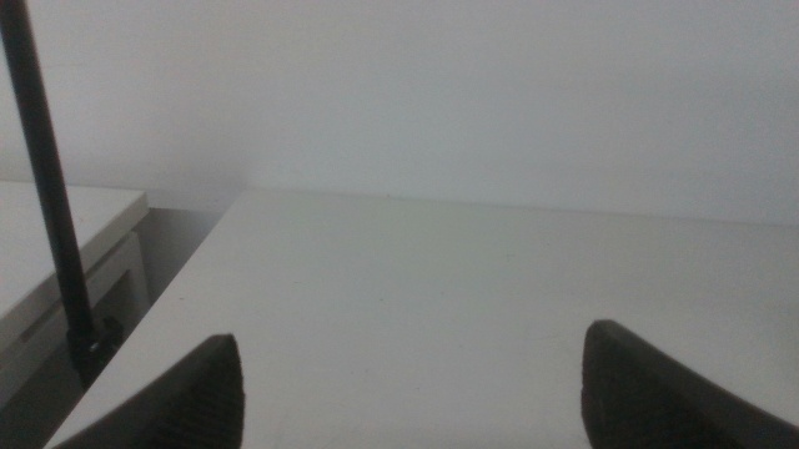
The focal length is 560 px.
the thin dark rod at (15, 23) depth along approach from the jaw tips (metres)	0.288
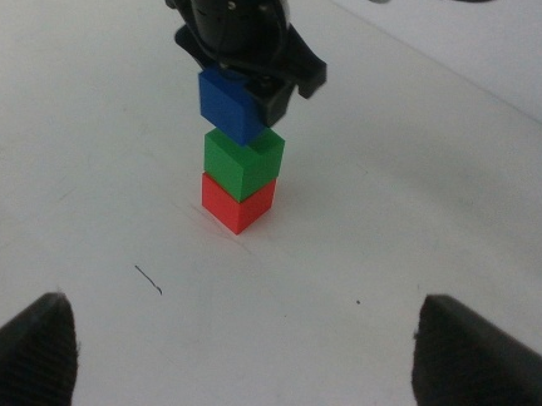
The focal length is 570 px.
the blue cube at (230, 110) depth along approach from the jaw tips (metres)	0.306
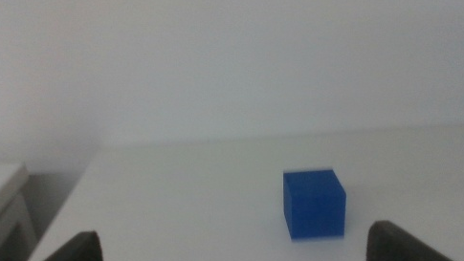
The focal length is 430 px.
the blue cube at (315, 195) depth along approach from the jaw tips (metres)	0.262
